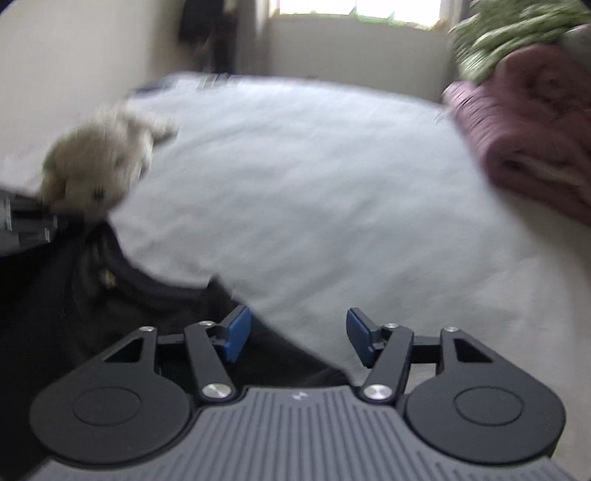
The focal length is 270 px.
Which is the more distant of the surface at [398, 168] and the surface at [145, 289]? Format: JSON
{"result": "surface at [398, 168]"}

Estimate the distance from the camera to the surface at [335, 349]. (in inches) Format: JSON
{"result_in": 6.8}

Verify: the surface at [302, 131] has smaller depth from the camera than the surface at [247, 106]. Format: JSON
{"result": true}

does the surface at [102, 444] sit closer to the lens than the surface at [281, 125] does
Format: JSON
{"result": true}

